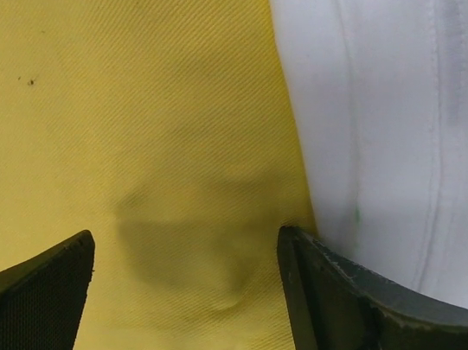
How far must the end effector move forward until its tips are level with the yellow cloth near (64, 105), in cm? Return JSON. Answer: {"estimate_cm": 3.3}
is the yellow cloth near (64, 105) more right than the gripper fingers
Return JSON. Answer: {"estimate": false}
